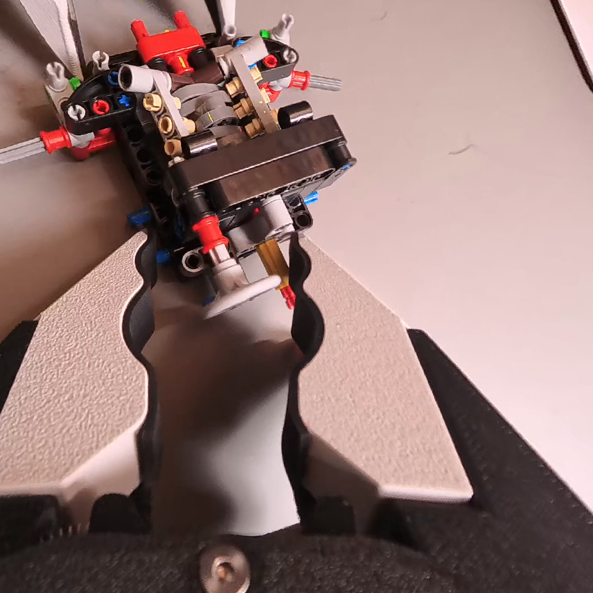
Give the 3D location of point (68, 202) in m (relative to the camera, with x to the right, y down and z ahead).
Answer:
(-0.082, -0.034, 0.139)

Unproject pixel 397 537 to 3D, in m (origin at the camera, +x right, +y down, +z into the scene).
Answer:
(0.014, 0.035, 0.068)

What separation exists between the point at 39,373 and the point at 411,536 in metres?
0.067

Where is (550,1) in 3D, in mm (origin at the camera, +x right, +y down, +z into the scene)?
(140, -168, 261)

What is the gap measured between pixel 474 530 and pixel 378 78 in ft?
0.635

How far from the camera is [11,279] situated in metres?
0.127

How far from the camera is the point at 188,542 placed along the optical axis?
52mm

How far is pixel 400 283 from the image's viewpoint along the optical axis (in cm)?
18.4

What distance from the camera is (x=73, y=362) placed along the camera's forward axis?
0.254 ft

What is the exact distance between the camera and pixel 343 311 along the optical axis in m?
0.101

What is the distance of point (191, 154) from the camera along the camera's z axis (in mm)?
119

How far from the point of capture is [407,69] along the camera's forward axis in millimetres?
211

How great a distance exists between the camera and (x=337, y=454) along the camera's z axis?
2.78 inches

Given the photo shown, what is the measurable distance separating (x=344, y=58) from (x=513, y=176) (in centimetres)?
9.8

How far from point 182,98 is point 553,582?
0.453 ft

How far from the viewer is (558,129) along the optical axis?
0.782ft
